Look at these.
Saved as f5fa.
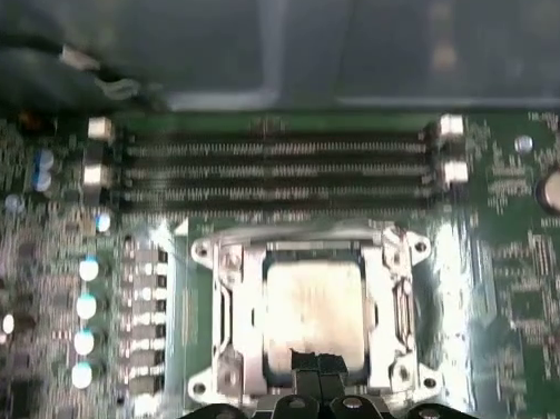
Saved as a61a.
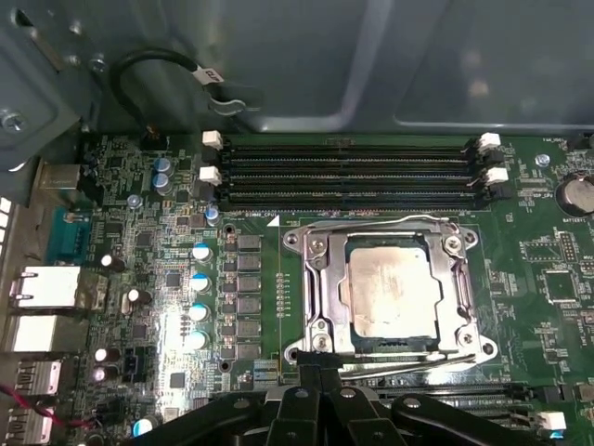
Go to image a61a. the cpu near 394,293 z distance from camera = 18 cm
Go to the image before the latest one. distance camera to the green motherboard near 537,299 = 19 cm
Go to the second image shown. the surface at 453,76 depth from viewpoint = 17 cm
